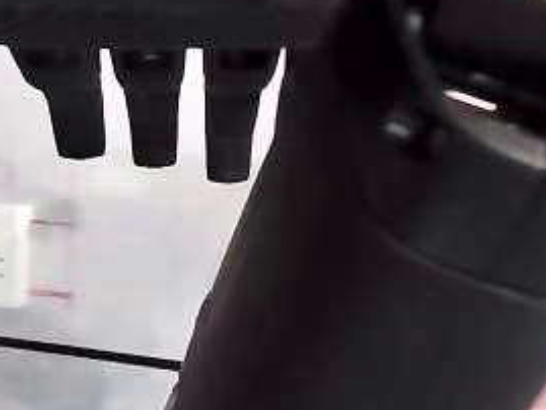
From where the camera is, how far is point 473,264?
54mm

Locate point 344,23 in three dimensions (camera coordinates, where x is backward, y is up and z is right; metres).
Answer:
(-0.058, 0.017, 0.007)

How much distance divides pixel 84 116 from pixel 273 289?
0.381 ft

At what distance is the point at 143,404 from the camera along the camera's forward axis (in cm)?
46.8

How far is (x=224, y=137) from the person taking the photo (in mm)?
155

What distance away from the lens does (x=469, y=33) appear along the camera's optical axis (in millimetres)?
51

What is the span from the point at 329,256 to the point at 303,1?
0.025m

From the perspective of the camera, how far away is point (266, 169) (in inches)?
2.74

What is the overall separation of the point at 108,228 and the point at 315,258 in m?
0.429

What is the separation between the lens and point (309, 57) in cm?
6.2

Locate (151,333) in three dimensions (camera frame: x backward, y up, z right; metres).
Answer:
(-0.464, -0.099, -0.094)

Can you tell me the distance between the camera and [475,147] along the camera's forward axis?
0.163 feet

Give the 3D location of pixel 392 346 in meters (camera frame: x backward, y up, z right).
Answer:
(-0.060, -0.013, 0.011)

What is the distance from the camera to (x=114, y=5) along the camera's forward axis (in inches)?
2.35

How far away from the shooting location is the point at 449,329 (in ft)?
0.191
